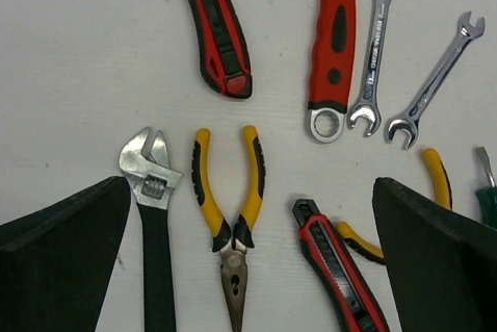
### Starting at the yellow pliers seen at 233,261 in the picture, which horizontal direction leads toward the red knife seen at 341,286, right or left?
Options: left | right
right

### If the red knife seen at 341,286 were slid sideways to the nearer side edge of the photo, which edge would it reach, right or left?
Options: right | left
right

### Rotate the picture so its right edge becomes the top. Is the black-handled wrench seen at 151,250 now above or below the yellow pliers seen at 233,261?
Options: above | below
below

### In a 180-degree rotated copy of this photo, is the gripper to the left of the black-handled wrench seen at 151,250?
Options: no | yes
yes

